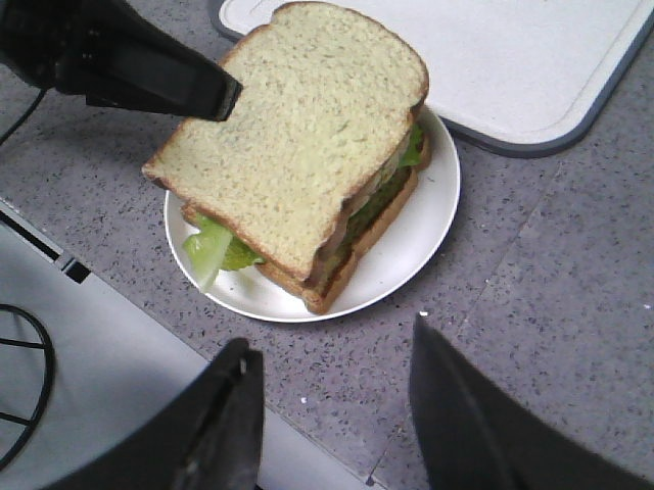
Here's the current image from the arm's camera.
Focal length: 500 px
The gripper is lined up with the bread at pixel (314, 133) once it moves 0 inches to the left and 1 inch up.
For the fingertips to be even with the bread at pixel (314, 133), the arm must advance 6 inches.
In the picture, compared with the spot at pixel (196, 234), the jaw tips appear lower.
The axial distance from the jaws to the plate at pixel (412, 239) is 7 inches.
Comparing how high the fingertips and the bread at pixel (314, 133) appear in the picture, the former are lower.
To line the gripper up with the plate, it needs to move 2 inches to the right.
